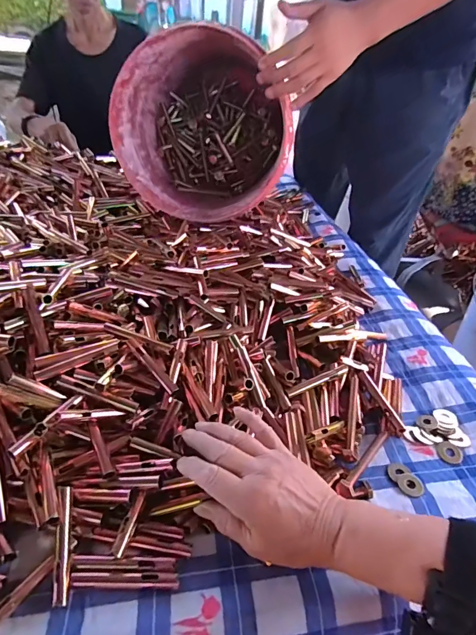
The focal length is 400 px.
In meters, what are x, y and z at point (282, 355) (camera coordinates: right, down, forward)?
(0.059, 0.050, 0.530)

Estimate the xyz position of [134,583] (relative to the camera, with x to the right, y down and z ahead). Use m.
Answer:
(-0.082, 0.212, 0.320)

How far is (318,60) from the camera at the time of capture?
0.567 meters

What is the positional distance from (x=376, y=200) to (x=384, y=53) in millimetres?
285

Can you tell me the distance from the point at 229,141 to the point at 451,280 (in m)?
1.333

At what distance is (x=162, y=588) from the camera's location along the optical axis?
0.315 meters

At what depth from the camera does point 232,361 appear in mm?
478

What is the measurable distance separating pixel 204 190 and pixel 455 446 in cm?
60.2

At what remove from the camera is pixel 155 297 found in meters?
0.538

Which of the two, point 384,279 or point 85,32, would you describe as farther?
point 85,32

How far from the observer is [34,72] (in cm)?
116.9

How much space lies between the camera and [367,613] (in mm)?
322

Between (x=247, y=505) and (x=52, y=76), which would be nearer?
(x=247, y=505)

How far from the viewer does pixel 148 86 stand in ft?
2.367

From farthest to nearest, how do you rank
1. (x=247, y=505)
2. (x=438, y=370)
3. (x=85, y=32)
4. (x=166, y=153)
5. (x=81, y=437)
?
(x=85, y=32) → (x=166, y=153) → (x=438, y=370) → (x=81, y=437) → (x=247, y=505)

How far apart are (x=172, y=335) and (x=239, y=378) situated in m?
0.093

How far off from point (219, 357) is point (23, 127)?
1030 millimetres

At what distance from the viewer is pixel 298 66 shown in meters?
0.567

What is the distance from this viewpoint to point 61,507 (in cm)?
33.0

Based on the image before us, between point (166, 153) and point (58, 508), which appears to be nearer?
point (58, 508)

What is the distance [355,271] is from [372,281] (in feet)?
0.122

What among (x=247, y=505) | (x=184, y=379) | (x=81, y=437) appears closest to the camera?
(x=247, y=505)

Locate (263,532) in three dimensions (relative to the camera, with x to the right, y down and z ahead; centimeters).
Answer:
(2.0, 16.7, 31.1)
